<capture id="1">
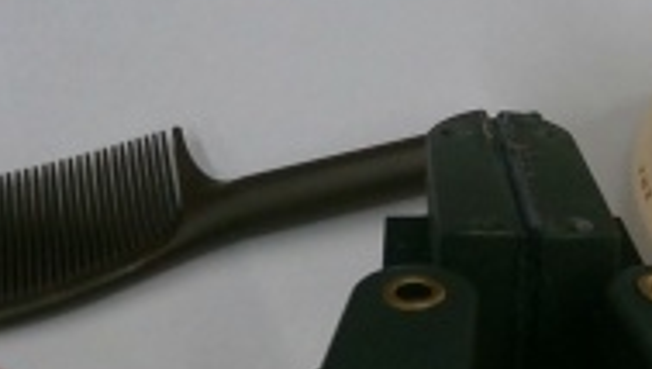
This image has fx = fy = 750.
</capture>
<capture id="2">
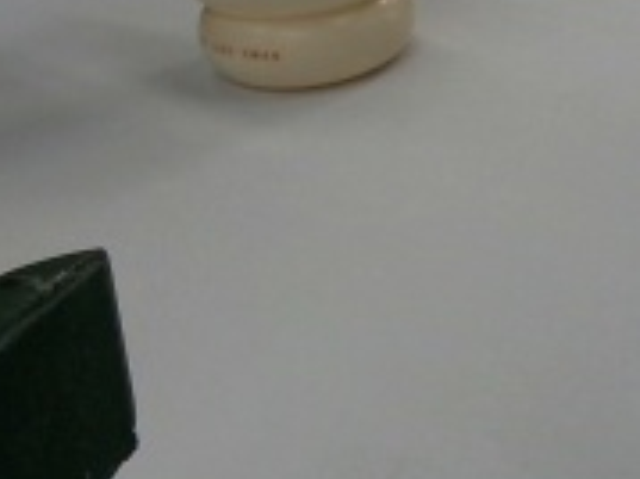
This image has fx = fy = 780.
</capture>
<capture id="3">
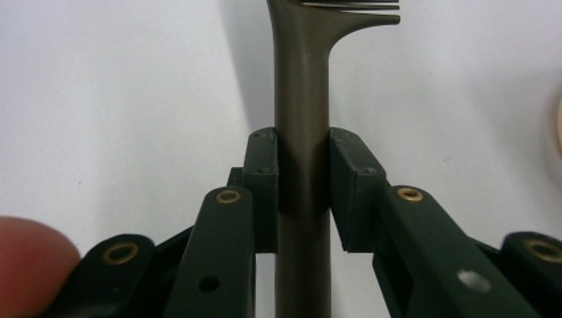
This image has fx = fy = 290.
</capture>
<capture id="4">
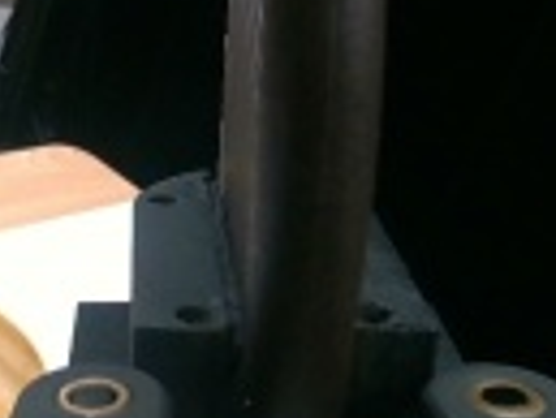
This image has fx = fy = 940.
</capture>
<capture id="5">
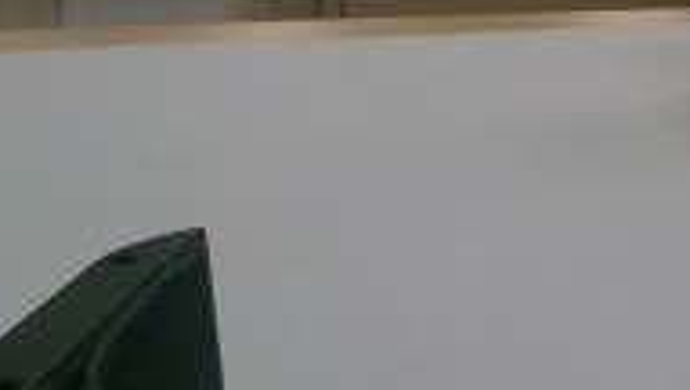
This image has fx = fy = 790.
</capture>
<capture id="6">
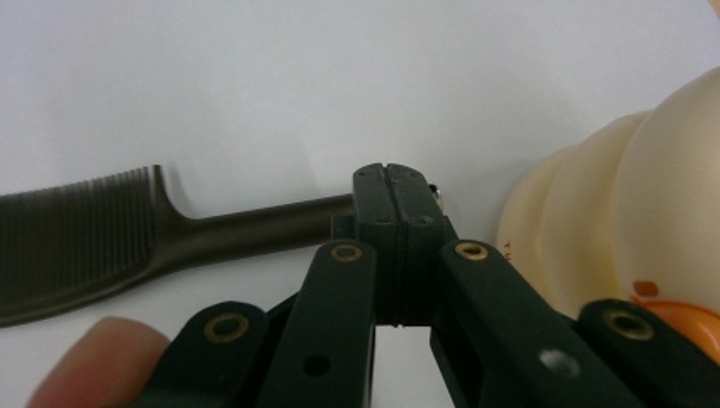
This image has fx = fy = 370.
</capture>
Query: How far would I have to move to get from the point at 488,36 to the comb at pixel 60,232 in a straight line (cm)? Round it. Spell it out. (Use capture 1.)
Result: sixteen centimetres
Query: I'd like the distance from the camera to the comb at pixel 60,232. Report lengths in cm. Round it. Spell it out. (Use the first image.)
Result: twenty-four centimetres
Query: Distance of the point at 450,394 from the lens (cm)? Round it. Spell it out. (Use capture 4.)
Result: eight centimetres
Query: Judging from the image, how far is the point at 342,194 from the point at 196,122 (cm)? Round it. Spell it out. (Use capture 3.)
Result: ten centimetres
